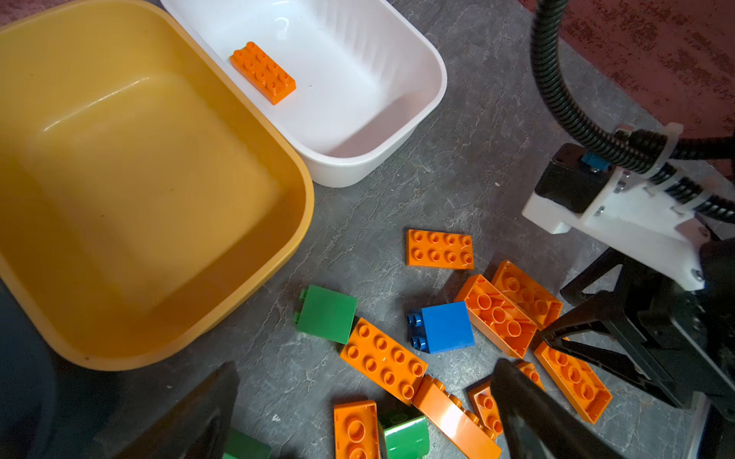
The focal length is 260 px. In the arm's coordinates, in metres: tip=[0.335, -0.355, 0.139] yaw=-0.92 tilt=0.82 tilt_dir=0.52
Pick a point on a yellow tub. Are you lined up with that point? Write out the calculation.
Yellow tub: at (159, 198)
Going straight down, the gripper lands at: (342, 352)
Gap right in the picture ≈ -0.158 m
Gap up in the picture ≈ 0.115 m
Picture right, in the arm's axes = (cos(yaw), sin(yaw)) = (cos(-0.92), sin(-0.92)) = (0.606, -0.796)
Picture up, in the arm's axes = (-sin(yaw), cos(yaw)) = (0.796, 0.606)
Move = gap right × picture right + gap up × picture up = -0.158 × (0.606, -0.796) + 0.115 × (0.796, 0.606) = (-0.004, 0.195) m
Goal = tip + move = (0.335, -0.355) + (-0.004, 0.195) = (0.331, -0.160) m
Distance to move = √((-0.004)² + 0.195²) = 0.195 m
Lined up (within 0.02 m)? 0.195 ≥ 0.02, so no
